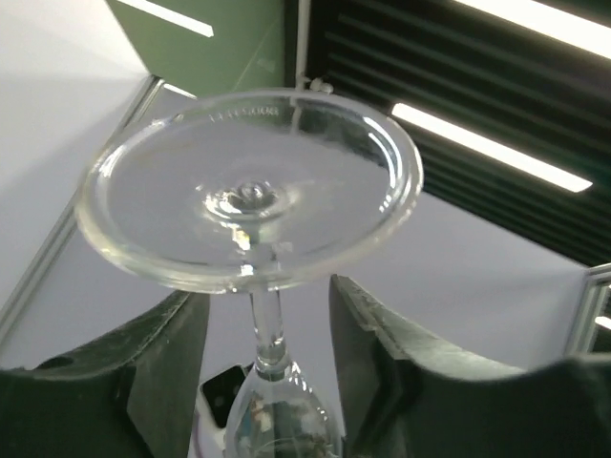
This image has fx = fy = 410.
1. Which is closest to the camera between point (x=77, y=87) and point (x=405, y=79)? Answer in a sentence.
Point (x=77, y=87) is closer.
2. I'd like the distance from the camera to point (x=581, y=199). [m] No need to be exact. Answer in a sentence.
It's 2.6 m away.
3. Estimate, in the real 3D scene, the distance from point (x=405, y=79) to point (x=487, y=230). [m] No need to be exact. Tell me briefly.
1.7 m or so.
4. What depth does the camera see point (x=500, y=203) at (m)? No need to be exact. Tell me briefly.
3.0 m from the camera.
5. What is the direct line distance between point (x=581, y=199) and point (x=493, y=93) (m)? No need to be exact. Tell me briefly.
Somewhere around 1.0 m.
6. Estimate how far point (x=77, y=87) lies from point (x=500, y=203) in the physical scene. [m] No need to be exact. Tell me briefly.
About 2.9 m, straight-line.
